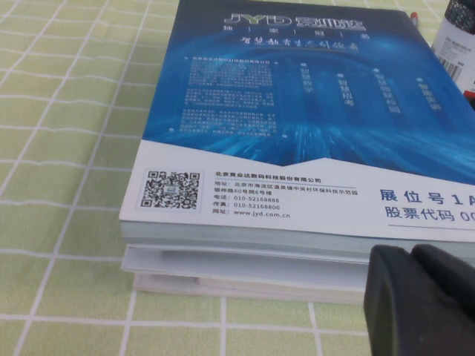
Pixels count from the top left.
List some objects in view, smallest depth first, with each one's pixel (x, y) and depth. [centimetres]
- blue and white book: [341, 131]; 27.2 cm
- white bottle: [453, 44]; 38.1 cm

